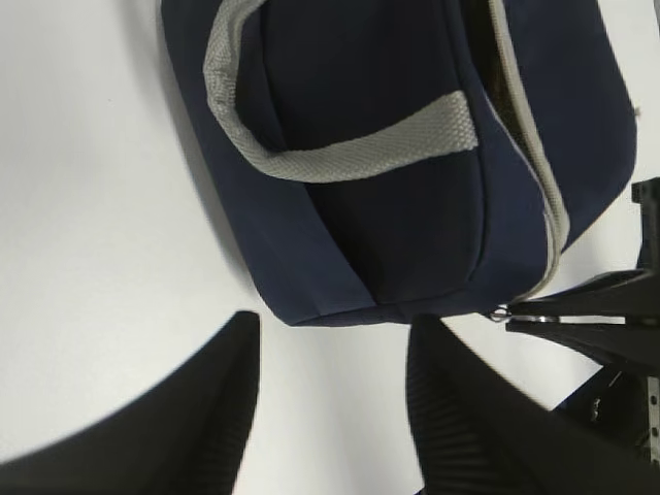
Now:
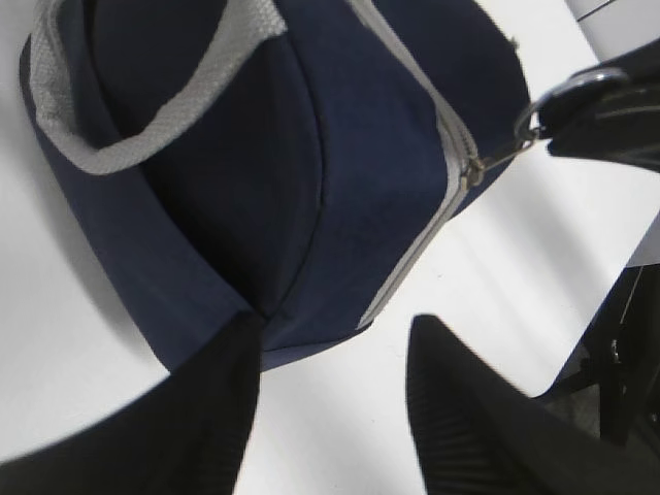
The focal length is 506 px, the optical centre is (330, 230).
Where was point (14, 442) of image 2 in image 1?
[77, 323]
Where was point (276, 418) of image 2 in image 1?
[297, 372]
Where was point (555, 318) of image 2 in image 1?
[561, 360]
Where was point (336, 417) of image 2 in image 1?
[347, 387]
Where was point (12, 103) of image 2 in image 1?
[151, 22]
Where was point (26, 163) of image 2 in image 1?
[149, 80]
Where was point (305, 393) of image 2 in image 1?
[327, 358]
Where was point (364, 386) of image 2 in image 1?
[378, 368]
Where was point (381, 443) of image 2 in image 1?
[378, 423]
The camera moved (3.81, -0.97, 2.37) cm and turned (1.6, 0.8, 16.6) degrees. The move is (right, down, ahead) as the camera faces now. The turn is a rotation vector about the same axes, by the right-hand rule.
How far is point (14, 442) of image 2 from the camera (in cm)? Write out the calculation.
Same point in image 1: (77, 323)
Lens distortion: small
Without the rotation = (77, 323) rotated by (-1.6, -0.8, -16.6) degrees = (106, 409)
Shift in x = 106 - 14 = 92 px
Pixels from centre = 106 - 330 = -224 px
Depth = (focal length * move right - pixels from centre * move ahead) / shift = (506 * 3.81 - (-224) * 2.37) / 92 = (1927.86 - (-530.88)) / 92 = 2458.74 / 92 = 26.7 cm
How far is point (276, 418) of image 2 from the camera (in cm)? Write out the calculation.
Same point in image 1: (297, 372)
Lens distortion: small
Without the rotation = (297, 372) rotated by (-1.6, -0.8, -16.6) degrees = (334, 392)
Shift in x = 334 - 276 = 58 px
Pixels from centre = 334 - 330 = 4 px
Depth = (focal length * move right - pixels from centre * move ahead) / shift = (506 * 3.81 - 4 * 2.37) / 58 = (1927.86 - 9.48) / 58 = 1918.38 / 58 = 33.1 cm
